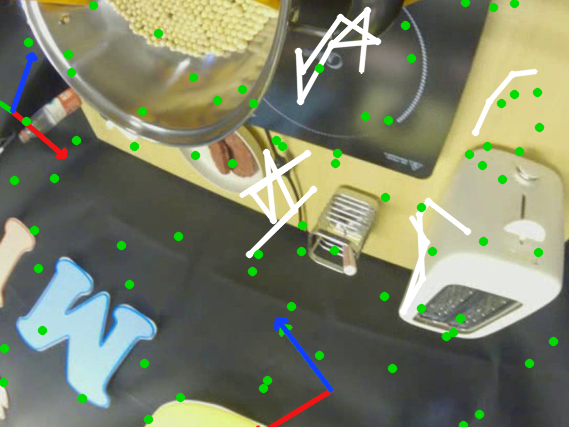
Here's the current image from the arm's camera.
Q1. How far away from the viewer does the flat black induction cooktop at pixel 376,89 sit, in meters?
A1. 0.280m.

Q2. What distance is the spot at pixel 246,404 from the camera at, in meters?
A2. 0.526m.

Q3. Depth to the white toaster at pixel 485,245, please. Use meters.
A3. 0.243m.

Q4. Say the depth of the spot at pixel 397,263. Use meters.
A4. 0.656m.

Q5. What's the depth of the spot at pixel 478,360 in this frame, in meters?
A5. 0.510m.

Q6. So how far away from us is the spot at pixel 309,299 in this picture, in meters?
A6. 0.646m.

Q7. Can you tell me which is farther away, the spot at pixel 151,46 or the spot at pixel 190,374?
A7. The spot at pixel 190,374.

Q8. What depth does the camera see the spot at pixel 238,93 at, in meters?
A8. 0.199m.

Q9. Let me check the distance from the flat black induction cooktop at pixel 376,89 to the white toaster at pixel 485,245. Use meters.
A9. 0.190m.

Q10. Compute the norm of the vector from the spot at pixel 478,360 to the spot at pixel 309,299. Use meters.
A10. 0.368m.

